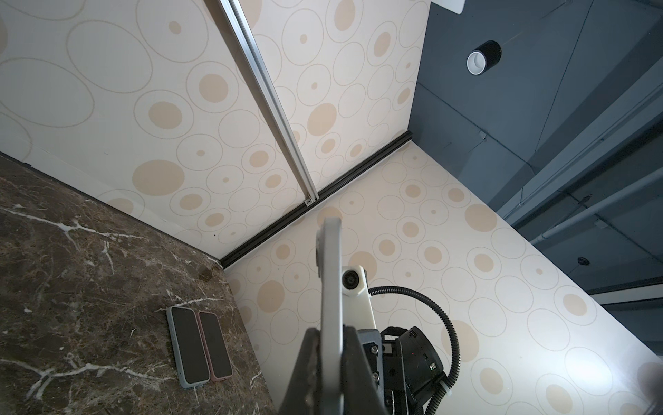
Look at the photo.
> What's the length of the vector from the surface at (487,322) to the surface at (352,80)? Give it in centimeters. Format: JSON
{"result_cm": 78.4}
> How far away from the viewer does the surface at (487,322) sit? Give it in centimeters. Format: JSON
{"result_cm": 70.3}
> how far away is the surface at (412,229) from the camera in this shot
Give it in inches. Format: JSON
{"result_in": 33.5}
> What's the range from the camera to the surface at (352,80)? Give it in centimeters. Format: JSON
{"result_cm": 66.6}
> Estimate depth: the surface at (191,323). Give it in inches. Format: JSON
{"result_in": 20.0}
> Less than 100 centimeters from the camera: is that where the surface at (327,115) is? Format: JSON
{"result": true}
